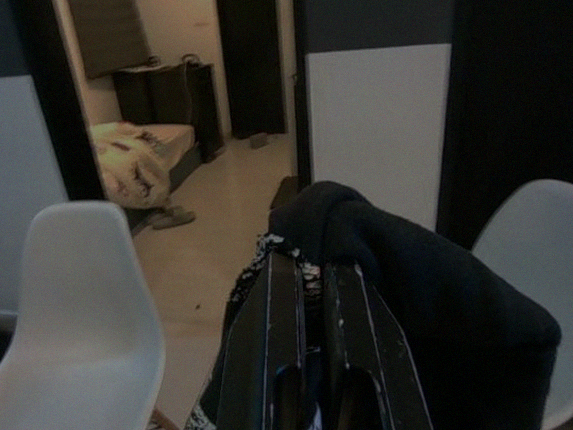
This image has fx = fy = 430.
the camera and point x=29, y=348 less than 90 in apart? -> Yes
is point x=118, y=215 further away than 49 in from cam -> No
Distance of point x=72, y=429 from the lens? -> 34.4 in
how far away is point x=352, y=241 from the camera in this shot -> 3.9 in
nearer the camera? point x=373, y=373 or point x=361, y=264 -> Point x=373, y=373
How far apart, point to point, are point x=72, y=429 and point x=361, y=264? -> 39.1 in
